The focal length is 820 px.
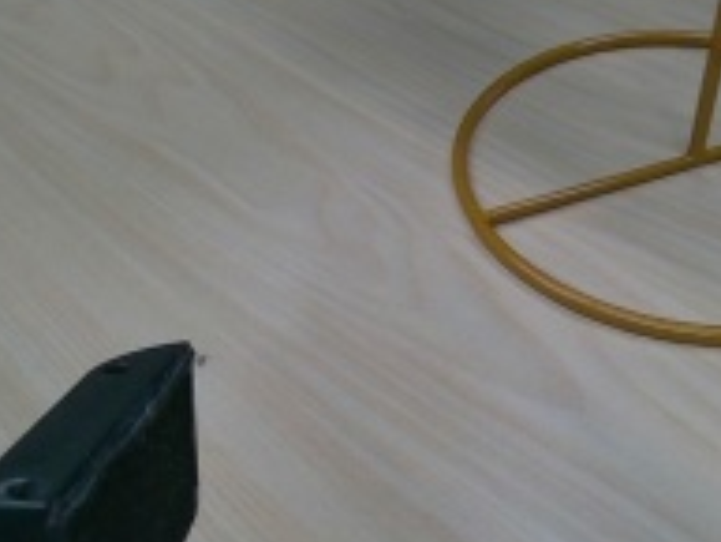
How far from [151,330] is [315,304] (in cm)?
4.9

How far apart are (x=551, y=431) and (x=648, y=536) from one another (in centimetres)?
3.5

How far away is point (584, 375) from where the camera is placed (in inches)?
8.49

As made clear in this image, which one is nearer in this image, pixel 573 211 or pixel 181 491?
pixel 181 491

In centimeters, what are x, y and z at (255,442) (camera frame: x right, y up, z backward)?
(-2.7, -4.5, -21.1)

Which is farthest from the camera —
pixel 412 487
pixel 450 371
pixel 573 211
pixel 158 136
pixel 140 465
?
pixel 158 136

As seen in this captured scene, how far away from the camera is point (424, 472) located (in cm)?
20.0

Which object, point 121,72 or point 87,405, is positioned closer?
point 87,405

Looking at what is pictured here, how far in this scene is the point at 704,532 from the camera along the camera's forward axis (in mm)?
181

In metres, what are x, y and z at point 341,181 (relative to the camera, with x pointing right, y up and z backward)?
(-0.006, 0.030, -0.284)

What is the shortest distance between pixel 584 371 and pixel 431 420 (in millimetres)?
44

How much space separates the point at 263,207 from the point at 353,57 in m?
0.095

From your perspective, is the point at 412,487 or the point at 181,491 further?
the point at 412,487

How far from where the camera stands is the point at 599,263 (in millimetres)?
245

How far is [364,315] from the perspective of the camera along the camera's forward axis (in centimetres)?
23.9

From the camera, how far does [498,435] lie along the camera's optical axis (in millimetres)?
205

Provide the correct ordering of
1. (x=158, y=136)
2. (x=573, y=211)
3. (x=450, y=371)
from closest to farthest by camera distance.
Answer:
(x=450, y=371)
(x=573, y=211)
(x=158, y=136)

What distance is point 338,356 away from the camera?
22.9 centimetres

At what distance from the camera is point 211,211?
0.918 feet

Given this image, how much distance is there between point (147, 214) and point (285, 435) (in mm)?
108

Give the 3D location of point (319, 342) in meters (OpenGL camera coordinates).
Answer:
(-0.012, -0.021, -0.234)

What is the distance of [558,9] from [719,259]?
0.157m

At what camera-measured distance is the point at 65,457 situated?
0.229ft
